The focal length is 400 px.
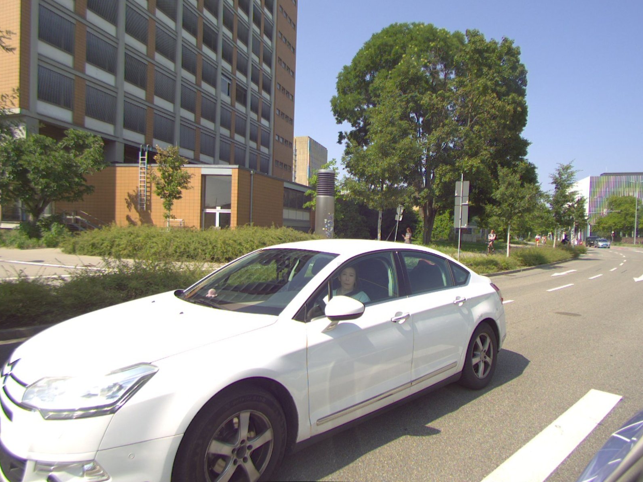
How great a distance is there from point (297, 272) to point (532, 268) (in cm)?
1913

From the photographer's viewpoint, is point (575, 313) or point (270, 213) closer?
point (575, 313)

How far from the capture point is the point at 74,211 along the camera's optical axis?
26515 mm

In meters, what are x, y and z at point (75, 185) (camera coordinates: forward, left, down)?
(21.75, 13.82, -2.98)

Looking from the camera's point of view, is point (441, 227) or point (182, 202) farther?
point (441, 227)

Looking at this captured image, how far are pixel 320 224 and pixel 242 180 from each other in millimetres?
7612

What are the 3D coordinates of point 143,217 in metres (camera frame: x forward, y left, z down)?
(25.53, 11.64, -1.48)

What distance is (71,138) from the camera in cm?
2275

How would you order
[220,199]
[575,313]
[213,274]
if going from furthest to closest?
1. [220,199]
2. [575,313]
3. [213,274]

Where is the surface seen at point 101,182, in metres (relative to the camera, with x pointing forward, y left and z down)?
(26.10, 14.79, -3.79)

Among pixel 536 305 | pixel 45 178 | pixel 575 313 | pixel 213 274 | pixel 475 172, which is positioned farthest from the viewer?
pixel 475 172

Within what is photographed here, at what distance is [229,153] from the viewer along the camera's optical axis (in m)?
45.6

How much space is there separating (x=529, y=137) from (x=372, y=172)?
2377 cm

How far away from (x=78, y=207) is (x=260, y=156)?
96.1ft

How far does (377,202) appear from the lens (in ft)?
40.9

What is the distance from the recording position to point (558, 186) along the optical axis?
3021cm

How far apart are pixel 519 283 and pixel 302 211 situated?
22505mm

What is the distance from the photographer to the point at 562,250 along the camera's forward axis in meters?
27.6

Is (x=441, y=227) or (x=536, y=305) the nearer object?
(x=536, y=305)

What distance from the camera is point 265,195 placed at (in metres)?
27.5

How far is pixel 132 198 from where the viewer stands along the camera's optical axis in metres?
25.6

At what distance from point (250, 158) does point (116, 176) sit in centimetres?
2597

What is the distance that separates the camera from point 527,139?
3025 cm
